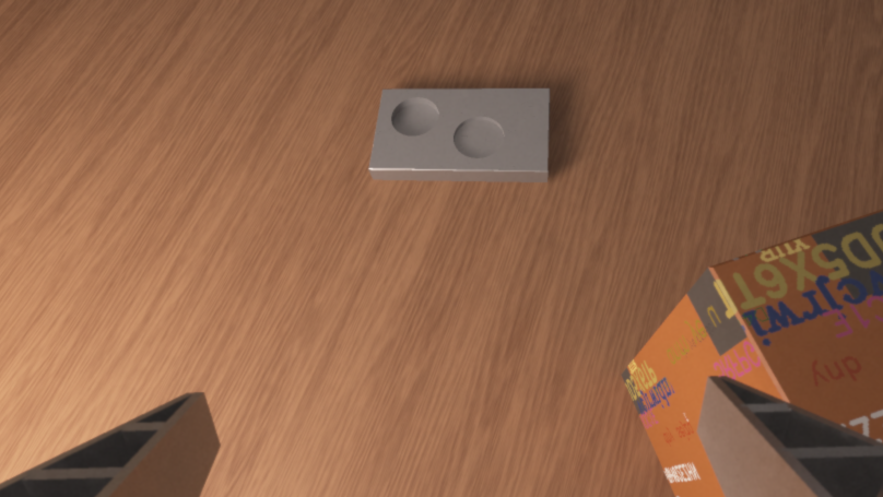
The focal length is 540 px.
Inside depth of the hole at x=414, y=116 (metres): 0.006
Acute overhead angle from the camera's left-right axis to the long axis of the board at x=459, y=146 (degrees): 6
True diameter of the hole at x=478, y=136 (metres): 0.032
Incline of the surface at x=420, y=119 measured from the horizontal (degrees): 0
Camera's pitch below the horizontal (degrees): 64
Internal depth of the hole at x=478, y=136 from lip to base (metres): 0.003
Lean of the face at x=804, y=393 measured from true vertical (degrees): 90
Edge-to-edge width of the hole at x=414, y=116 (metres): 0.032
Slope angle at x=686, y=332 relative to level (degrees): 90
